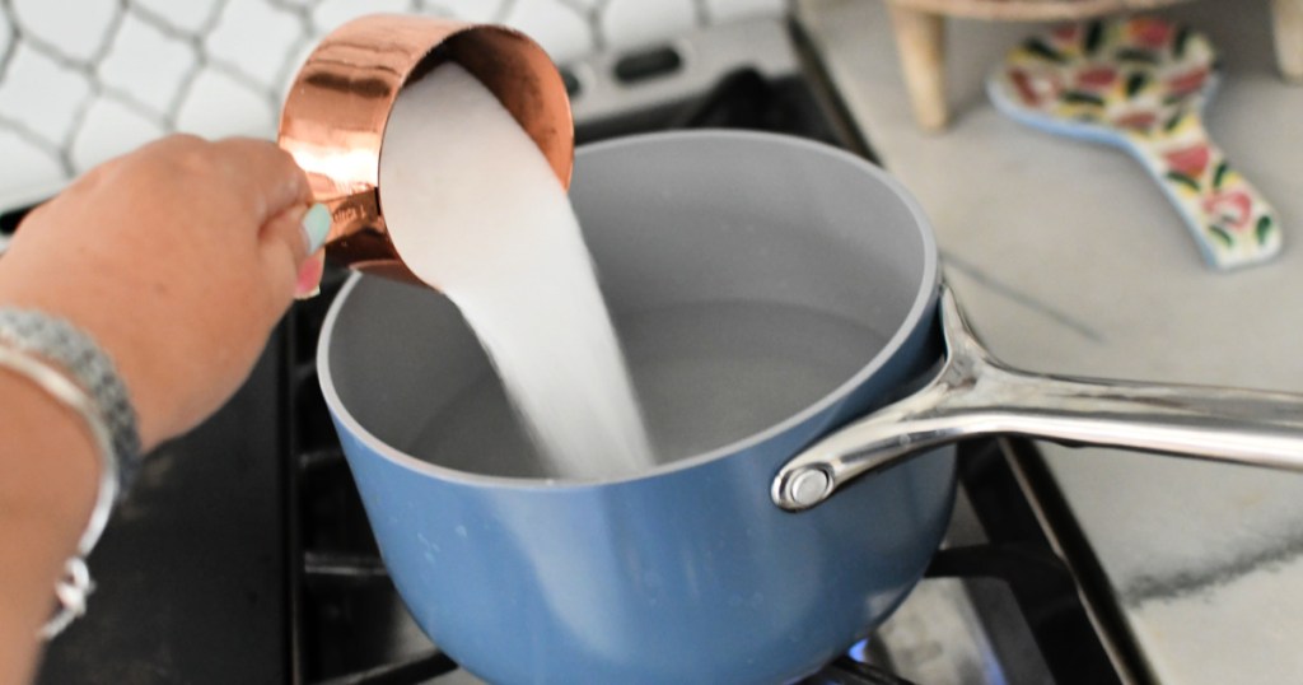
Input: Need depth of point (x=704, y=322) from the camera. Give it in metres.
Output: About 0.808 meters.
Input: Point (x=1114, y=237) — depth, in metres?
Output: About 0.791 meters.
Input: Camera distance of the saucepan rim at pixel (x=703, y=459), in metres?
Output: About 0.554 meters.
